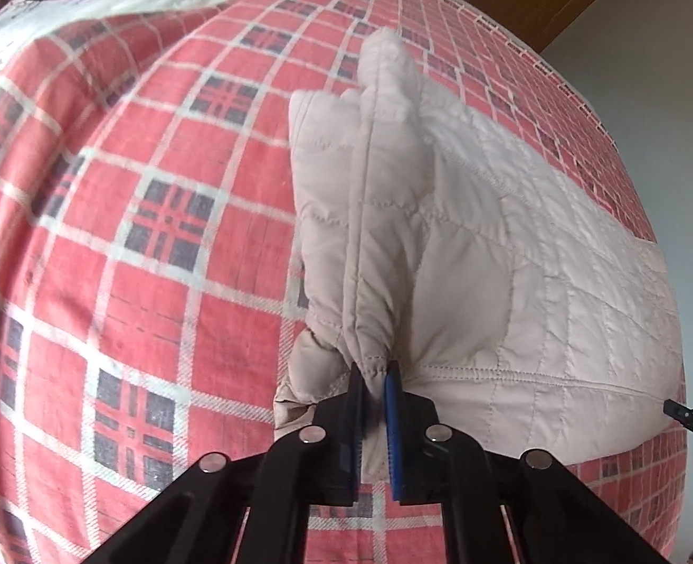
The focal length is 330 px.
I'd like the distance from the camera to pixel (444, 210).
14.7cm
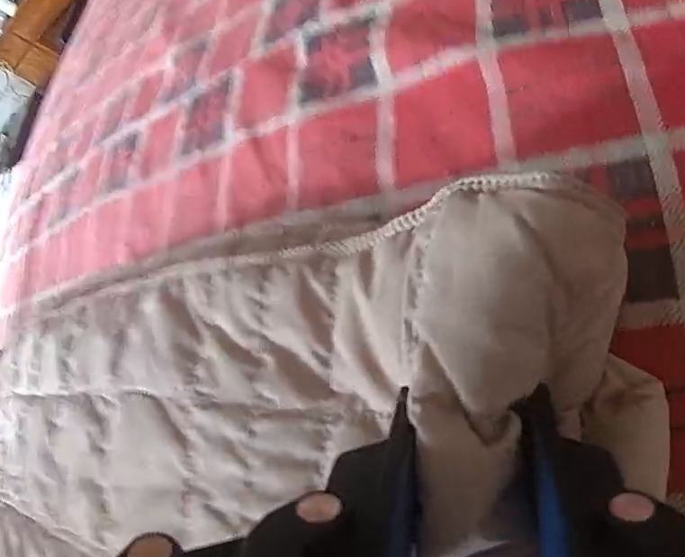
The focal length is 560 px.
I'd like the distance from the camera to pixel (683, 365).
10.7cm
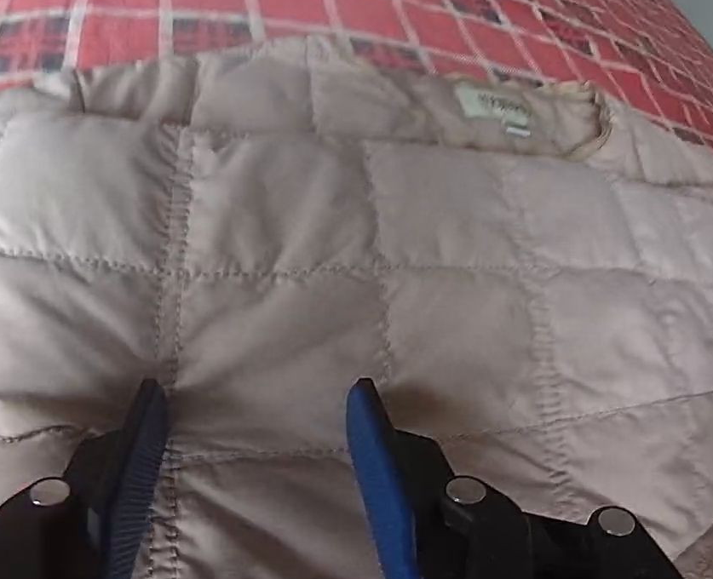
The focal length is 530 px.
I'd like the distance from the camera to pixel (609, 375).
16.1cm
